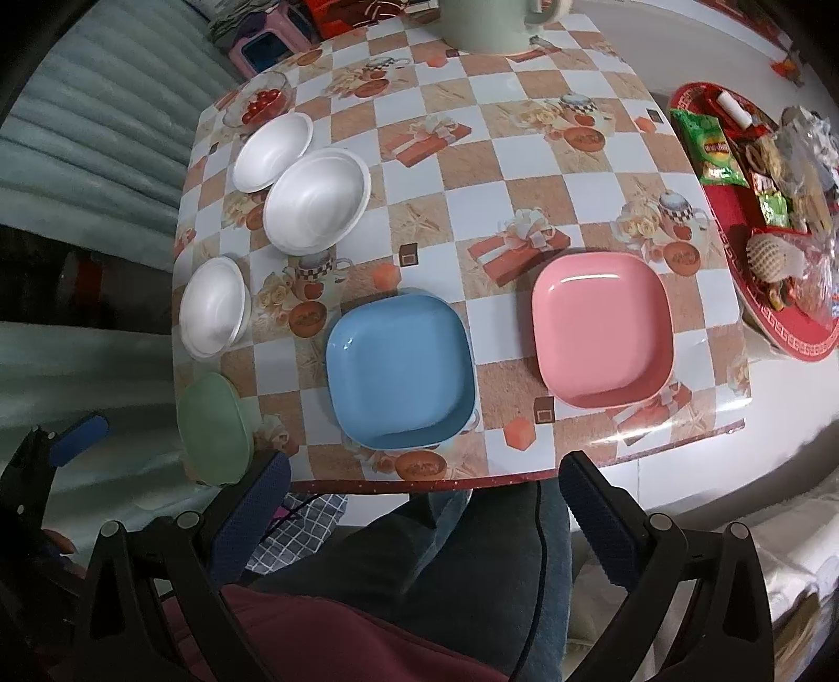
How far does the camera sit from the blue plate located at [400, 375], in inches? around 12.0 inches
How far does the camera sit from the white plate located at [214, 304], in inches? around 14.3 inches
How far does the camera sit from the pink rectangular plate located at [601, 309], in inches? around 10.3 inches
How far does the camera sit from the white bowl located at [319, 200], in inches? around 13.2 inches
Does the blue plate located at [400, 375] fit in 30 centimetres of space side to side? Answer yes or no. yes
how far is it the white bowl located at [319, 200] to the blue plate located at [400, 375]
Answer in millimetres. around 226 millimetres
